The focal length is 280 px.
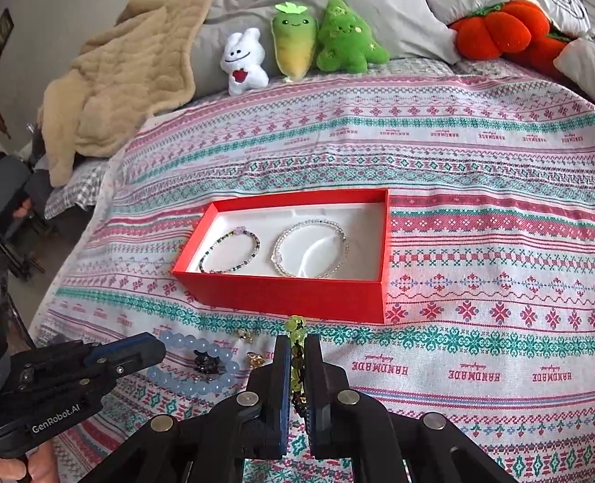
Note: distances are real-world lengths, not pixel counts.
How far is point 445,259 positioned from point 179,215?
33.4cm

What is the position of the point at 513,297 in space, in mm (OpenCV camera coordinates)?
(170, 39, 166)

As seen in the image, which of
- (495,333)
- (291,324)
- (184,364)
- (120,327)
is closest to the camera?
(291,324)

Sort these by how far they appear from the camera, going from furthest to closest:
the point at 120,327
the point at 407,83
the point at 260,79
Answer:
the point at 260,79 > the point at 407,83 > the point at 120,327

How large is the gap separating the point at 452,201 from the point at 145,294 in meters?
0.345

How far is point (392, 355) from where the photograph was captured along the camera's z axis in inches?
6.88

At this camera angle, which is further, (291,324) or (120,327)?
(120,327)

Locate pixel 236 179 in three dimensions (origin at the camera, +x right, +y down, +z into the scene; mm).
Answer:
(-83, -86, 370)

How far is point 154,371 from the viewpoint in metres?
0.221

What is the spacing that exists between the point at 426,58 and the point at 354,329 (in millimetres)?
757

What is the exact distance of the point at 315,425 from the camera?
0.214 feet

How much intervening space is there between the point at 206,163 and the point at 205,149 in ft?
0.153

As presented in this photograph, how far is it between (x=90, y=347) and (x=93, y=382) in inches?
2.09

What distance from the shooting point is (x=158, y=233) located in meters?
0.351

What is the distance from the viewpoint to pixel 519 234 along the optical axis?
19.8 centimetres

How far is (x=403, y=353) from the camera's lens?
0.173 metres

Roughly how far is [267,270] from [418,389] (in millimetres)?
150

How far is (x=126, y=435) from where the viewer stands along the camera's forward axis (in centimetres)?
17.5

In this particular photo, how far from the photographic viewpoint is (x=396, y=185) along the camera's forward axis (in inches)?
10.94

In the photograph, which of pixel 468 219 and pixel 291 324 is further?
pixel 468 219

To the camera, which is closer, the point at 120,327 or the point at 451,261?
the point at 451,261

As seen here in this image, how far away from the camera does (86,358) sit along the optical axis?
132mm

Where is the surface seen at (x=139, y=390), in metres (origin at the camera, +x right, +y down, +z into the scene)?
(-0.155, 0.139, 0.208)
